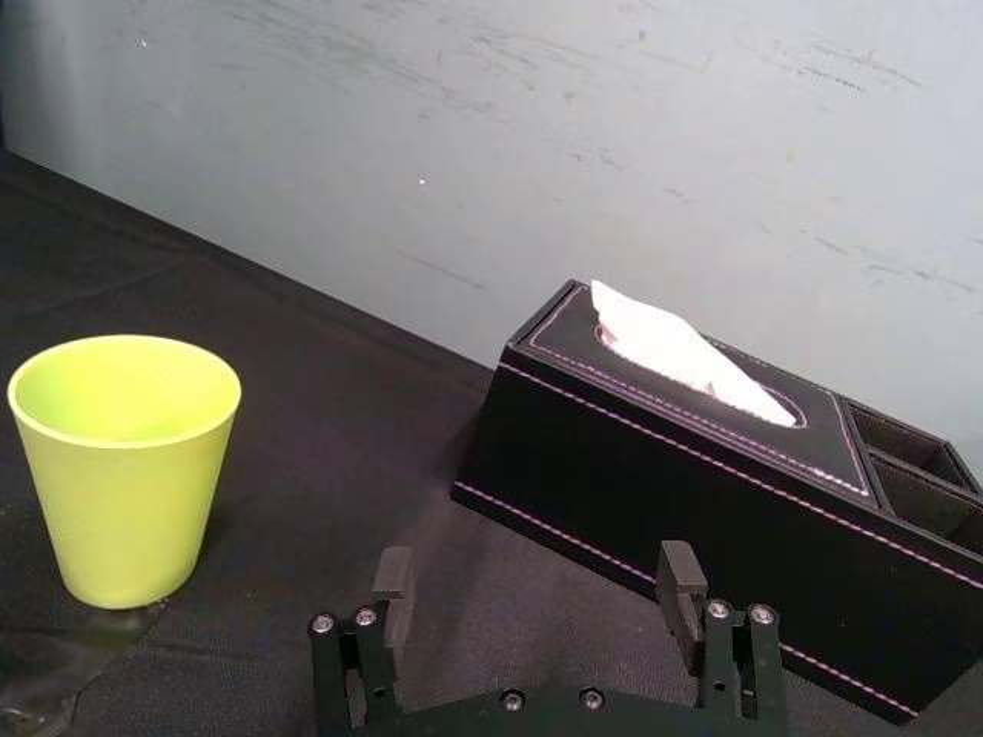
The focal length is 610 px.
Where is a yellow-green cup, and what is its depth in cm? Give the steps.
Pixel: (125, 415)
Opposite edges: (107, 337), (181, 582)
Size in pixels = sqrt((181 - 107)^2 + (582 - 337)^2) = 256 px
Physical size: about 9.2 cm
Distance from the camera = focal length * physical size / size in pixels = 610 * 9.2 / 256 = 21.9 cm
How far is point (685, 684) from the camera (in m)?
0.263
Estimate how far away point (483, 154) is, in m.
0.650
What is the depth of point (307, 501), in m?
0.285
